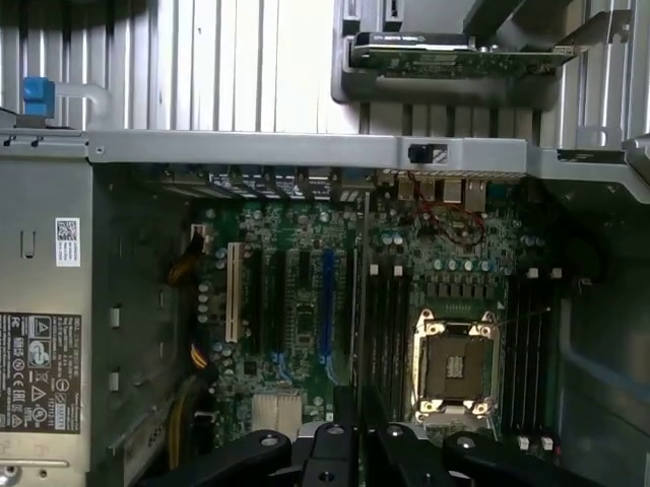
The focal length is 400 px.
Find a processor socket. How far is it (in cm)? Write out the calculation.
Location: (454, 369)
Endpoints: (454, 413), (456, 319)
Apparent size = sqrt((456 - 454)^2 + (413 - 319)^2) = 94 px
Physical size: about 8.4 cm
Distance = focal length * physical size / apparent size = 400 * 8.4 / 94 = 35.7 cm
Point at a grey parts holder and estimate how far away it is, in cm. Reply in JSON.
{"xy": [511, 32], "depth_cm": 35.9}
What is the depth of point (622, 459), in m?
0.28
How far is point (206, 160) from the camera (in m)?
0.20
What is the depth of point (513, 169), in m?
0.20
